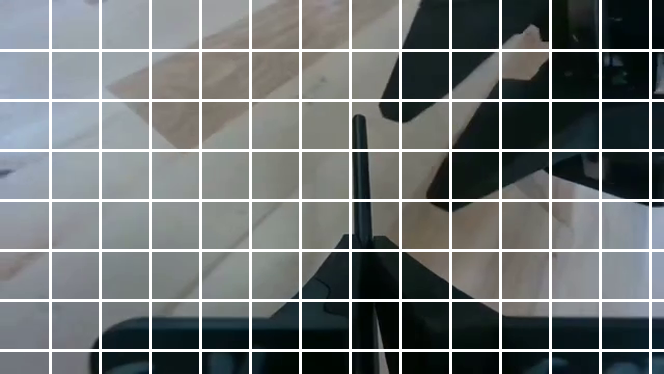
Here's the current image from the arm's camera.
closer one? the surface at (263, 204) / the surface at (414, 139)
surface at (263, 204)
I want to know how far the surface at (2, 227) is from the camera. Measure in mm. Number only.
107
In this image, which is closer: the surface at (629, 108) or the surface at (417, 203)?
surface at (629, 108)
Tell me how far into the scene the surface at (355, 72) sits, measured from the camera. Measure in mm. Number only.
190
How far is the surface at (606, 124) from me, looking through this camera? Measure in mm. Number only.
100
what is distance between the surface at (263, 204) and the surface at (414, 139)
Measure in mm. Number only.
90
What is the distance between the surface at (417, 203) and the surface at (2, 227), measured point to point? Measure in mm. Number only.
157
